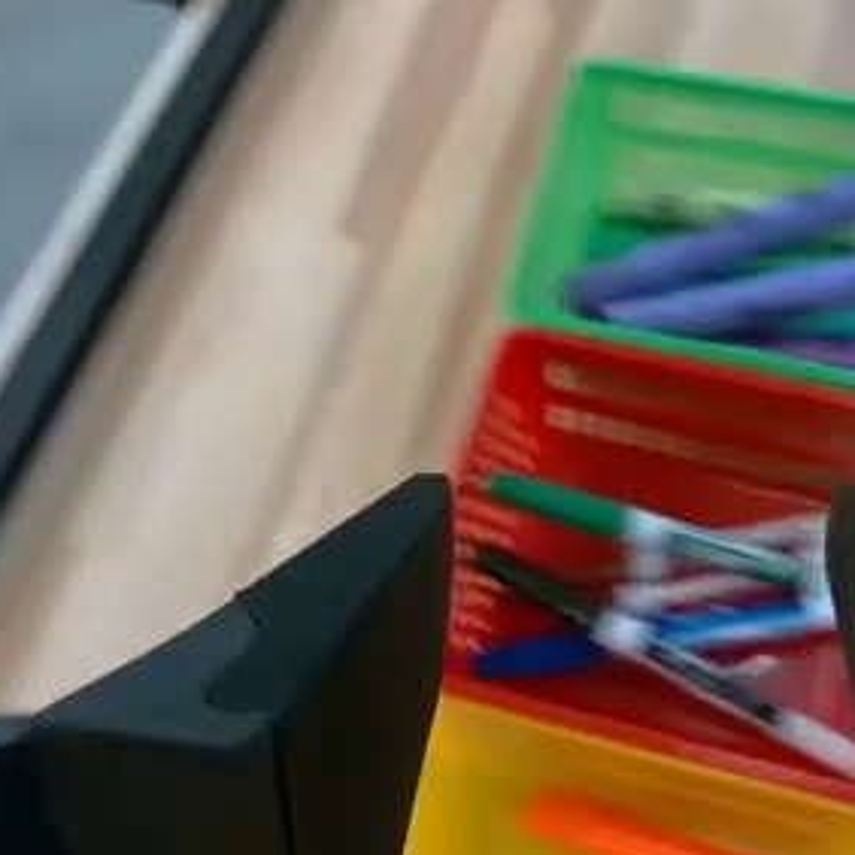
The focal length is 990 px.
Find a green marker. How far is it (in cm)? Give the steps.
Pixel: (601, 516)
Edge pixels: (489, 482), (805, 578)
Apparent size = sqrt((805 - 489)^2 + (578 - 482)^2) = 330 px
Real size ≈ 10.3 cm
Depth = focal length * real size / apparent size = 990 * 10.3 / 330 = 30.9 cm
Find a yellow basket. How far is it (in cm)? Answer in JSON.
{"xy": [507, 759], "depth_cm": 28.9}
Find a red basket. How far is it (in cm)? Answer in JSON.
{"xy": [717, 444], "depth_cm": 32.7}
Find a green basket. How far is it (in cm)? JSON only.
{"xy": [662, 125], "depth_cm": 36.9}
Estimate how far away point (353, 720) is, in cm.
7.0
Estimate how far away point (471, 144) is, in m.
0.417
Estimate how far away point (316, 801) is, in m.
0.063
